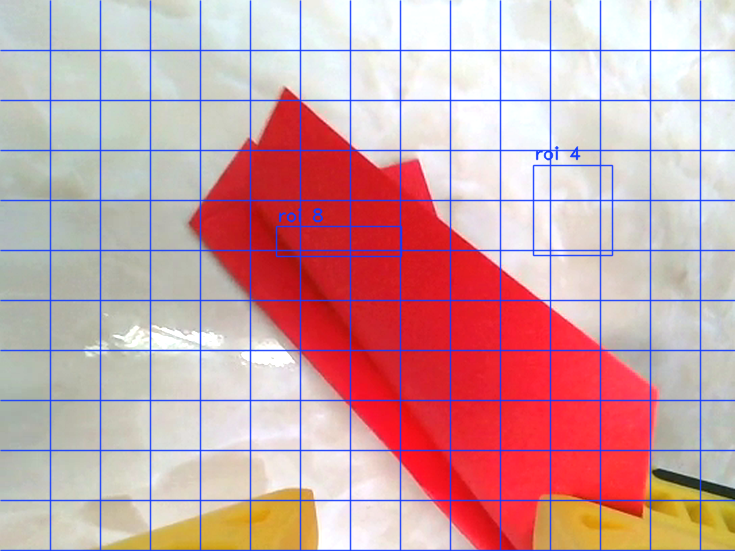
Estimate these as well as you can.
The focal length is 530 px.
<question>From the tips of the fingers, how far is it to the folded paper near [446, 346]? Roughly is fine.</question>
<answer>Around 3 centimetres.</answer>
